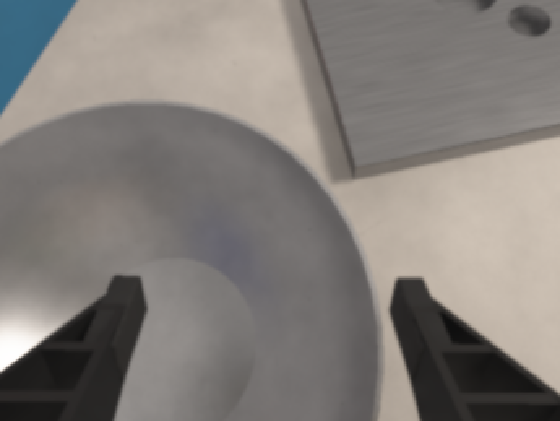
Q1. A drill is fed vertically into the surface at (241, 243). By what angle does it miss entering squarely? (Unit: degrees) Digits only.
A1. 40

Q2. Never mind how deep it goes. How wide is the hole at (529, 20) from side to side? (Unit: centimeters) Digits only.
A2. 2

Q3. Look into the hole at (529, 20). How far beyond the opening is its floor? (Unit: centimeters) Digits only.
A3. 1

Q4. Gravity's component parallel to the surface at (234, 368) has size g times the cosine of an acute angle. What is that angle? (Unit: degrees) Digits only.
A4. 90

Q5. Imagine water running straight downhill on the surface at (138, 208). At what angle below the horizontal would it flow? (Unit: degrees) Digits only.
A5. 42

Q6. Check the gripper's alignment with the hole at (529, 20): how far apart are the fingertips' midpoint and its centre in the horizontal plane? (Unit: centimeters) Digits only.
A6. 21

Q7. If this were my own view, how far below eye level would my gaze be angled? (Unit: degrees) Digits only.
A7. 68

